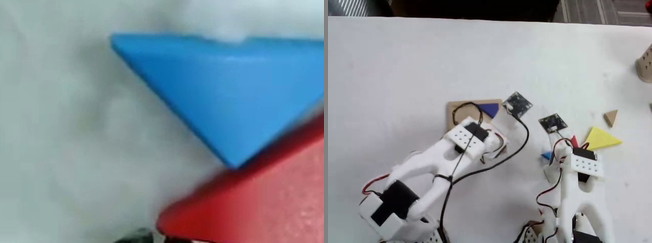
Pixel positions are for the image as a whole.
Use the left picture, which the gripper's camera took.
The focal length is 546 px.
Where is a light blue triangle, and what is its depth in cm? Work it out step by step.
Pixel: (242, 87)
Edges: (238, 166), (242, 40)
Size in pixels = sqrt((242 - 238)^2 + (166 - 40)^2) = 126 px
Actual size: about 2.4 cm
Distance from the camera = focal length * actual size / size in pixels = 546 * 2.4 / 126 = 10.4 cm
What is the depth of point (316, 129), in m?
0.11
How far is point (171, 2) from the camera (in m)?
0.10
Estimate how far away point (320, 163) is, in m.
0.11
